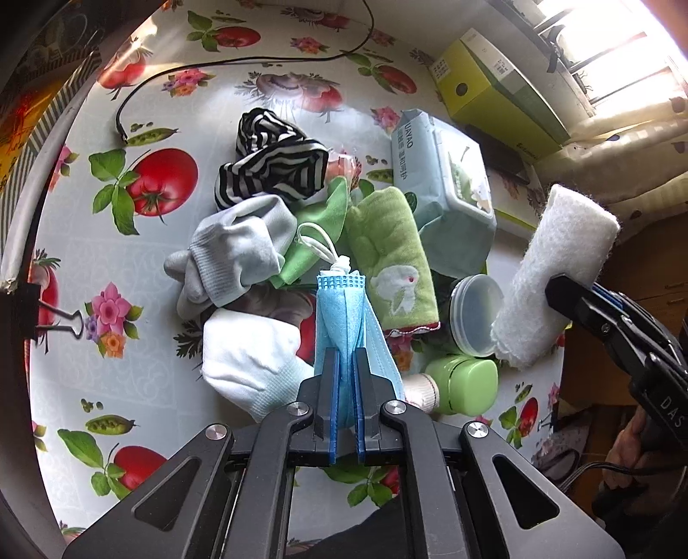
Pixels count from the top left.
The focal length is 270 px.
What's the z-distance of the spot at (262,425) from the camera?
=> 7.1 centimetres
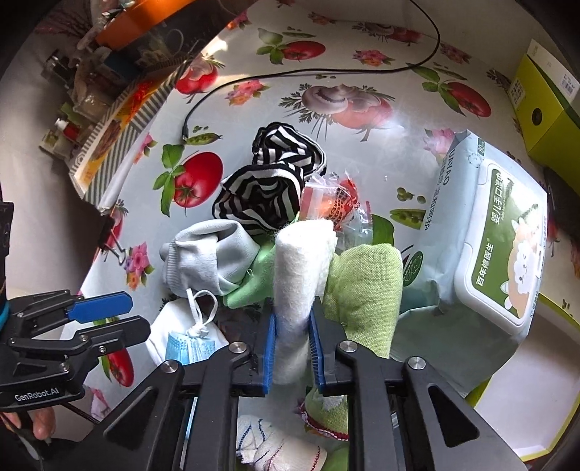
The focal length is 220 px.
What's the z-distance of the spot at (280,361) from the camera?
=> 11.6 centimetres
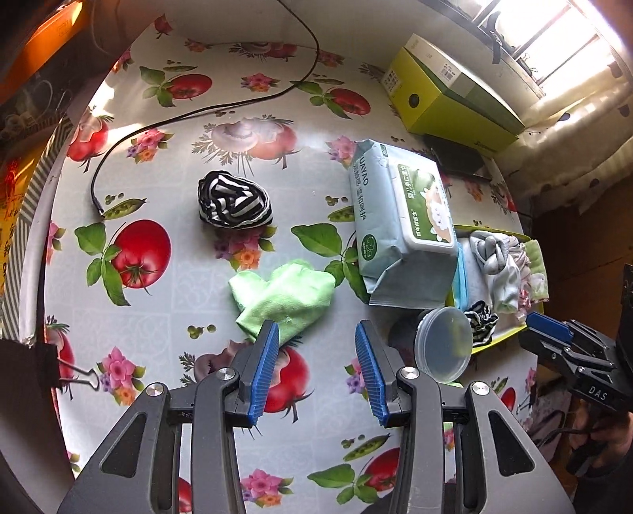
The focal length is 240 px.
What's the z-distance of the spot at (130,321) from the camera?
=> 17.2 centimetres
